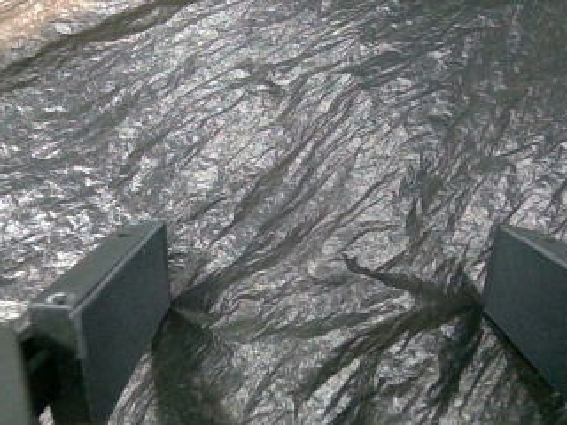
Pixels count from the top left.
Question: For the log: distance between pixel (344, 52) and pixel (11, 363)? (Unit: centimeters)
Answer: 14.7 cm

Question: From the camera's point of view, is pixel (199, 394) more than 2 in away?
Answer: yes

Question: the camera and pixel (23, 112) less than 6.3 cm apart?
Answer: no

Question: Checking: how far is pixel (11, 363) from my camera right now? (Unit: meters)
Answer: 0.047 m

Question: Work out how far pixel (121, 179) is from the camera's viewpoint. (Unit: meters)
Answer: 0.125 m

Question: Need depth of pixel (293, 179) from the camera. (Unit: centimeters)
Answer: 12.5 cm

